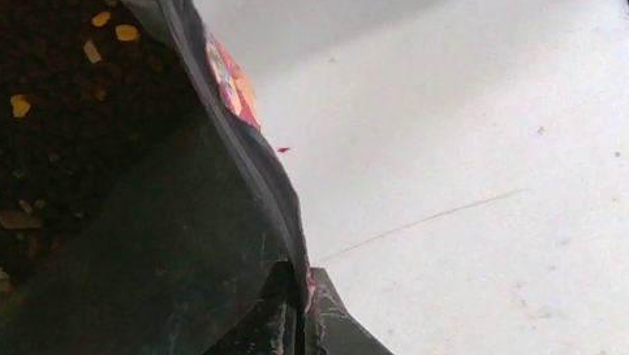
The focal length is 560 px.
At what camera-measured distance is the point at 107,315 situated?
0.861 feet

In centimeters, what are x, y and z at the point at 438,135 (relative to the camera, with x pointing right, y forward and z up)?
(7.2, 33.0, 2.4)

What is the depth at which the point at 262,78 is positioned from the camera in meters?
0.341

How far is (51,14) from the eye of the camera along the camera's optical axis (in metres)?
0.266

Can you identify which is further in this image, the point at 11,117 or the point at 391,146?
the point at 391,146

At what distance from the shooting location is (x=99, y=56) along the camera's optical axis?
0.274 metres

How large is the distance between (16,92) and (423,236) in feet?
0.749

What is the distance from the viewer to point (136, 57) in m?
0.277

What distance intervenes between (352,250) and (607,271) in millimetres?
147

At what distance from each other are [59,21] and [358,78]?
16.3cm

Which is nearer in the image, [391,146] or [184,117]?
[184,117]

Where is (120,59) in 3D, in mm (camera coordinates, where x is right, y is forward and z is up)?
(-95, 276, 57)

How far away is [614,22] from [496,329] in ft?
0.622

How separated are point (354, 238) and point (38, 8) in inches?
7.96

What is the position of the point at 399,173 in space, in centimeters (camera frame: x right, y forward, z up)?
(5.0, 33.1, 0.2)

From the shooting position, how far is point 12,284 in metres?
0.286

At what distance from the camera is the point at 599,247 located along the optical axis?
0.318 metres

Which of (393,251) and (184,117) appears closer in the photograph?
(184,117)

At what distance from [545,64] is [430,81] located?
0.066m

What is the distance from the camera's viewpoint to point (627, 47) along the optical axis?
0.325 meters

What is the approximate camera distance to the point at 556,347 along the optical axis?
1.039ft
